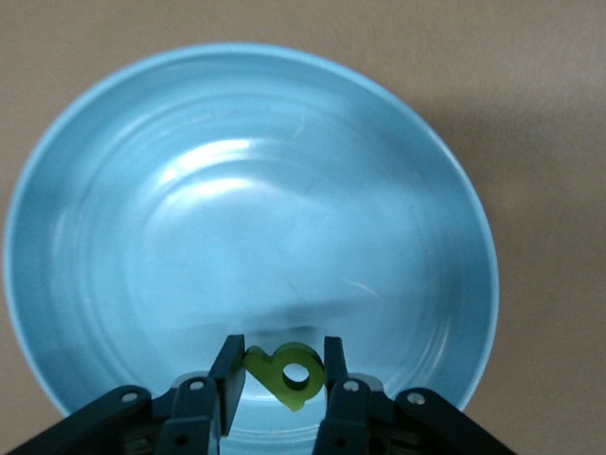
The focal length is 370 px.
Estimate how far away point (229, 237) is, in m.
0.161
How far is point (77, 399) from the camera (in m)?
0.168
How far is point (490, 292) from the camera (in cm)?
13.6
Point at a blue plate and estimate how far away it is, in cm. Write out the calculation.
Position in the image: (249, 190)
Opposite edges: (6, 230), (487, 223)
Size in pixels = sqrt((487 - 6)^2 + (230 - 223)^2) = 481 px
Physical size ≈ 18.5 cm
Depth = focal length * physical size / size in pixels = 370 * 18.5 / 481 = 14.2 cm
